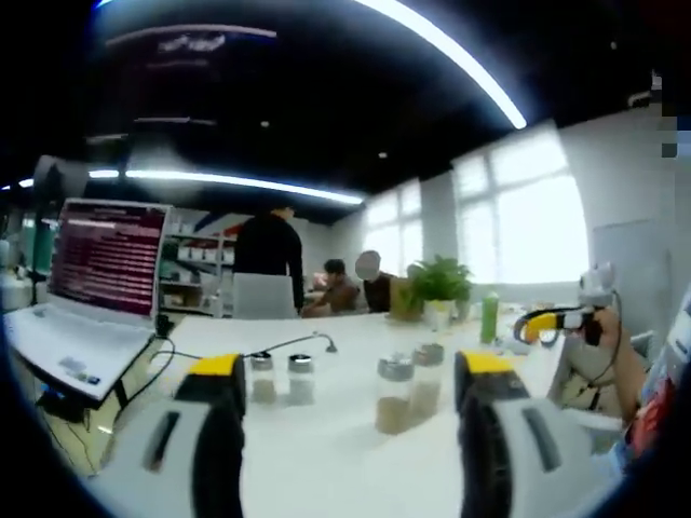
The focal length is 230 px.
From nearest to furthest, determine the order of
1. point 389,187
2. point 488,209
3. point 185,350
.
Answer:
point 185,350 < point 488,209 < point 389,187

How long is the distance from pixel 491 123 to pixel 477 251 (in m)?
1.687

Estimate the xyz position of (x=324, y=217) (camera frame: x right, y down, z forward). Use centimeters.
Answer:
(-74.0, -104.7, 601.5)

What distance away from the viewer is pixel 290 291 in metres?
1.618

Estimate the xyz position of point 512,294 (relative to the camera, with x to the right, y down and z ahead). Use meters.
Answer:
(1.786, 0.423, 2.019)

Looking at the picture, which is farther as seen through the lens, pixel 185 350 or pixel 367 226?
pixel 367 226

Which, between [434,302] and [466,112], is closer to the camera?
[434,302]

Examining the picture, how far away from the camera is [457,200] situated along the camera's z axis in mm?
2805

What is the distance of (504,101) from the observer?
1.351 metres

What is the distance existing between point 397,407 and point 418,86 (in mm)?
2454

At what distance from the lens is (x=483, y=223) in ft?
8.006

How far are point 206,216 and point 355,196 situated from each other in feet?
11.925

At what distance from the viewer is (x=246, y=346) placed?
63.9cm

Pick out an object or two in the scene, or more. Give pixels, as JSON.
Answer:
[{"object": "open laptop", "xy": [103, 270]}, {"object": "white table", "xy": [324, 453]}]

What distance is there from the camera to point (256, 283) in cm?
151.9

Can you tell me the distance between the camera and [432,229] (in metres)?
3.174

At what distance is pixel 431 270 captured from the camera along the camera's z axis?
3.656ft

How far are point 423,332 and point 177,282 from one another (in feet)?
16.670
